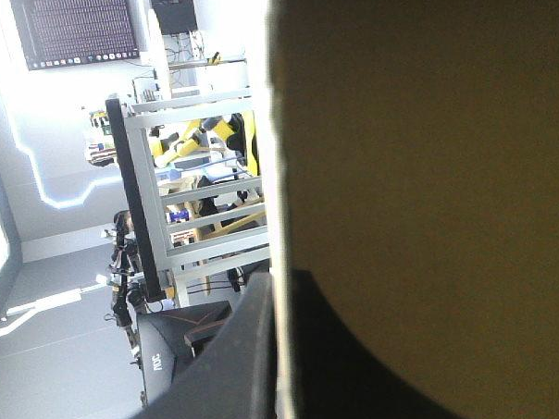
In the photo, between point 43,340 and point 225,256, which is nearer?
point 225,256

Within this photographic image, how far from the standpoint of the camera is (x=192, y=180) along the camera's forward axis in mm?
3238

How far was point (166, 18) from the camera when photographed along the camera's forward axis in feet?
13.688

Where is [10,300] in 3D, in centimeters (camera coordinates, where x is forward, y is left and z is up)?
(412.5, 237.0, -79.7)

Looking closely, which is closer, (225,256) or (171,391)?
(171,391)

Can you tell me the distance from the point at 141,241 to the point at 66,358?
2469 millimetres

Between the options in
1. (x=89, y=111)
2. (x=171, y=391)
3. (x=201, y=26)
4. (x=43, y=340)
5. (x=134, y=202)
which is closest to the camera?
(x=171, y=391)

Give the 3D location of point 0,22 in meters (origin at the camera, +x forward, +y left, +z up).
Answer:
(4.191, 2.585, 1.737)

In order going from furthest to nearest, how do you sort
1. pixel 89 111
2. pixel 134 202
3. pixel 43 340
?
pixel 43 340 → pixel 89 111 → pixel 134 202

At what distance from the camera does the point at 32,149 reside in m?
4.506

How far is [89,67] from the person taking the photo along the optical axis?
178.75 inches

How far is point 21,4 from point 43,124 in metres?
1.124

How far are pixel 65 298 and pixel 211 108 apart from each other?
103.67 inches

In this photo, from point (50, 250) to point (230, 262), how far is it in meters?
3.670

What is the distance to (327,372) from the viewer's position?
74 mm

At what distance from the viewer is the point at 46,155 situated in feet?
14.959

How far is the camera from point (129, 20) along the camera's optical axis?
457.2 cm

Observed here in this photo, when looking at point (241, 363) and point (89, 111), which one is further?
point (89, 111)

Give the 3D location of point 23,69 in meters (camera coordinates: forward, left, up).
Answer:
(4.337, 2.438, 1.336)

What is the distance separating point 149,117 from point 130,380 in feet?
7.676

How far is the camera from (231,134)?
311.8cm

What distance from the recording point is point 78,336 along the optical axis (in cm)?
360.6

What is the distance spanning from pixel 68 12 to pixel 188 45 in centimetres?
121.7
